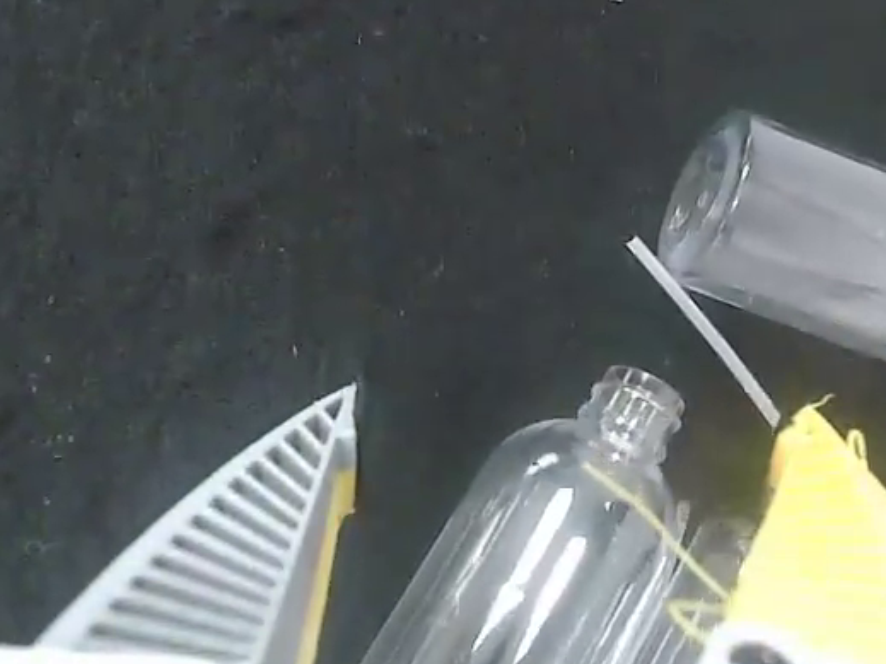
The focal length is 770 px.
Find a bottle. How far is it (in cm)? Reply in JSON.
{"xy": [533, 593], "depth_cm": 14.4}
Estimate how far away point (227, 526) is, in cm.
9.8
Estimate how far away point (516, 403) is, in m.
0.181
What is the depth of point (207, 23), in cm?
20.0
